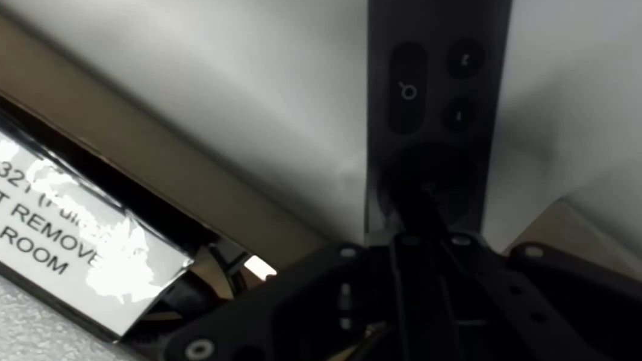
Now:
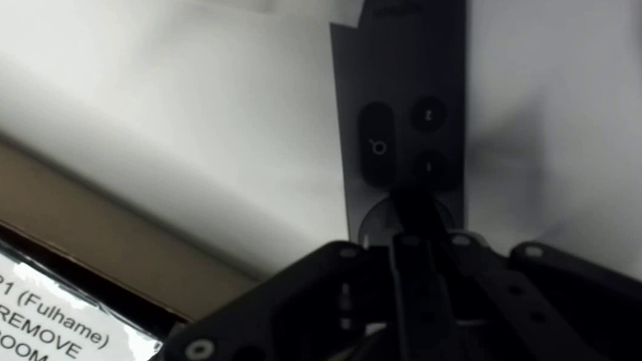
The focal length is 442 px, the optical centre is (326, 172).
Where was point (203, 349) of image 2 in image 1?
on the gripper
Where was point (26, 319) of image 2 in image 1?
[47, 221]
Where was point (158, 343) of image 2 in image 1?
[187, 260]
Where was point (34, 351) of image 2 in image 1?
[53, 257]
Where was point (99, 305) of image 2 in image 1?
[127, 214]
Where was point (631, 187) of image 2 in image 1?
out of view
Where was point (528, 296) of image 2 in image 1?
on the gripper
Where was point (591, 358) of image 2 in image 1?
on the gripper
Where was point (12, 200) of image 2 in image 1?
[37, 89]
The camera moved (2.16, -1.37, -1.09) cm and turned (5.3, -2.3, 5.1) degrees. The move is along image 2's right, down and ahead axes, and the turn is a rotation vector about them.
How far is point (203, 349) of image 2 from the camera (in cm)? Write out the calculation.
Match in image 1: it moves with the camera, so can't triangulate
Depth: about 8.6 cm
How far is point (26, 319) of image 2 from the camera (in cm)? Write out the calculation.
Match in image 1: (47, 221)
Lens distortion: small
Corrected for the turn = (47, 221) rotated by (-5.3, 2.3, -5.1) degrees = (74, 285)
Disparity in x = 74 - 26 = 48 px
Pixels from centre = 74 - 326 = -252 px
Depth = (focal length * move right - pixels from centre * move ahead) / disparity = (442 * 2.16 - (-252) * (-1.09)) / 48 = (954.72 - 274.68) / 48 = 680.04 / 48 = 14.2 cm
